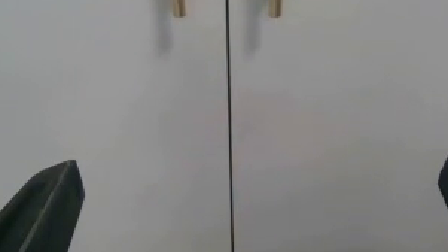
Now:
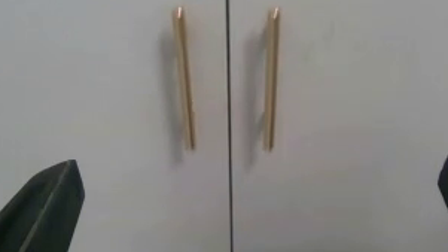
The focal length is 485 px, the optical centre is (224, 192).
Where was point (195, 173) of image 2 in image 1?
[186, 63]
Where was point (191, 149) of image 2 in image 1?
[180, 23]
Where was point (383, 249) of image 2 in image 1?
[406, 171]
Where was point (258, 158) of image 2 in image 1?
[261, 37]
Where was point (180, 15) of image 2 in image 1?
out of view
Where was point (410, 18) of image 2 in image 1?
out of view
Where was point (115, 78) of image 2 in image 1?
out of view
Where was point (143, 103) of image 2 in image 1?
out of view
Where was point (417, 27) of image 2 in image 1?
out of view
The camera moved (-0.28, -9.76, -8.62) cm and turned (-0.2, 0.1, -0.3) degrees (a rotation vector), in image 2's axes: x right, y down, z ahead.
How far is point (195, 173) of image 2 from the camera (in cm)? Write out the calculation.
Match in image 1: (186, 63)
Lens distortion: small
With the camera's turn undone = (186, 63) rotated by (0.2, -0.1, 0.3) degrees = (186, 61)
Disparity in y = 61 − 173 = -112 px
Pixels from centre = 61 − 192 = -131 px
Depth = (focal length × move down − pixels from centre × move ahead) / disparity = (485 × (-9.76) − (-131) × (-8.62)) / (-112) = (-4733.6 − 1129.22) / (-112) = -5862.82 / (-112) = 52.3 cm
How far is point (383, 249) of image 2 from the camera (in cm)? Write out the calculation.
Match in image 1: (406, 171)
Lens distortion: small
With the camera's turn undone = (406, 171) rotated by (0.2, -0.1, 0.3) degrees = (405, 170)
Disparity in y = 170 − 249 = -79 px
Pixels from centre = 170 − 192 = -22 px
Depth = (focal length × move down − pixels from centre × move ahead) / disparity = (485 × (-9.76) − (-22) × (-8.62)) / (-79) = (-4733.6 − 189.64) / (-79) = -4923.24 / (-79) = 62.3 cm
